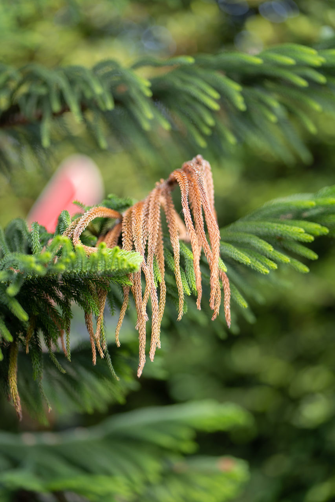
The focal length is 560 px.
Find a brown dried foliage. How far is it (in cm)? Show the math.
Position in the image: (152, 250)
Endpoints: (94, 363), (200, 157)
Apparent size = √((200 - 94)² + (363 - 157)²) = 232 px
True size ≈ 22.0 cm
Depth = focal length · true size / apparent size = 560 · 22.0 / 232 = 53.1 cm
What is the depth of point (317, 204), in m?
0.610
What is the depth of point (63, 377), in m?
0.719
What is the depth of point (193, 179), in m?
0.540
